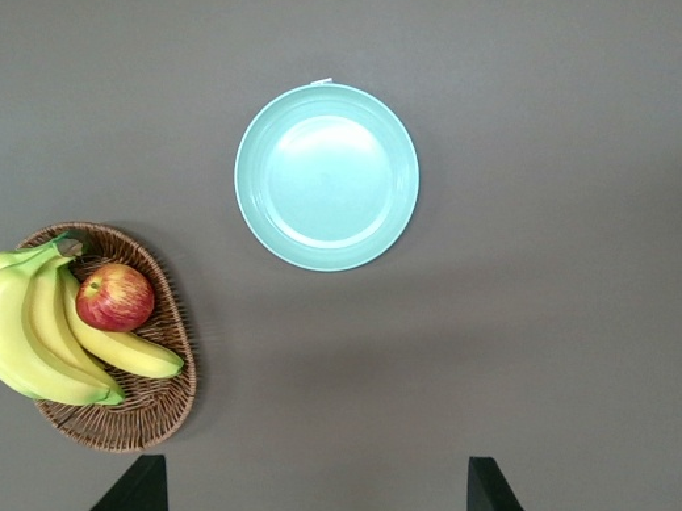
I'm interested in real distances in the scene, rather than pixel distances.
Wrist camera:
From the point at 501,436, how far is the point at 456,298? Best guess: 182 millimeters.
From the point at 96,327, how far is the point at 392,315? Best guess: 326 millimeters.
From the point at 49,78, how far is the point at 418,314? Best guess: 491 millimeters.
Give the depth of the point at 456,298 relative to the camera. 583 millimeters.
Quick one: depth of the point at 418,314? Roughly 589 millimeters from the viewpoint.
